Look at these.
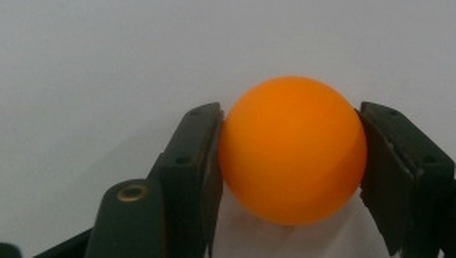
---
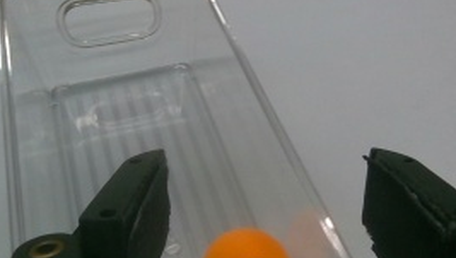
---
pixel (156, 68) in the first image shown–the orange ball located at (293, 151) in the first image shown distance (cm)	8
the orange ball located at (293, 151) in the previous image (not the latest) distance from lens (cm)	7
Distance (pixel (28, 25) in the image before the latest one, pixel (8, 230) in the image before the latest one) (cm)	8
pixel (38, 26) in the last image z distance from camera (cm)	20
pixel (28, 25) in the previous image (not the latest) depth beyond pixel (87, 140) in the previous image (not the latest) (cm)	2
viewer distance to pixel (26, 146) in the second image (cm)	21
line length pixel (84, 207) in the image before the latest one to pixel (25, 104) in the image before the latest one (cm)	5
